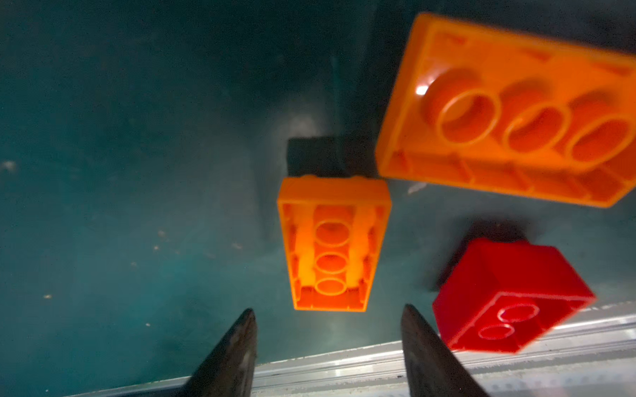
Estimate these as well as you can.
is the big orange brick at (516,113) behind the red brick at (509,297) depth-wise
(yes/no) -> No.
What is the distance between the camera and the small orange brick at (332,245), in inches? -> 3.1 inches.
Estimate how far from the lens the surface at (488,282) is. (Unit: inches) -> 3.2 inches.
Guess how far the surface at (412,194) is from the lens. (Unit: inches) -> 3.3 inches.
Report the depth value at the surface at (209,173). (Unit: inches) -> 3.2 inches.
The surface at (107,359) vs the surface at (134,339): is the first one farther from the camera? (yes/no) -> Yes.
